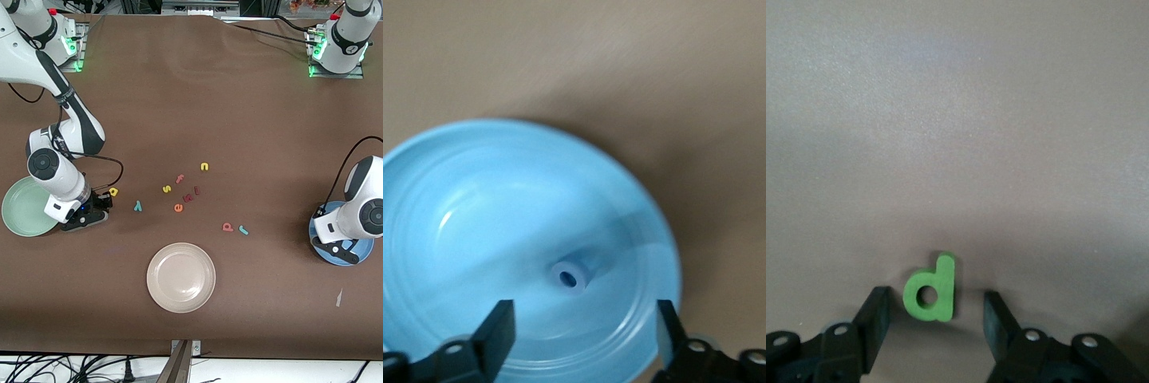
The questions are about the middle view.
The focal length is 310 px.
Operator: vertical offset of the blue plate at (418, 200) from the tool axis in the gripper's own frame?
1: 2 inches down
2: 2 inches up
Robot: 2: 2 inches up
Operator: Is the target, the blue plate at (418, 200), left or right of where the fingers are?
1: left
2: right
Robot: 1: left
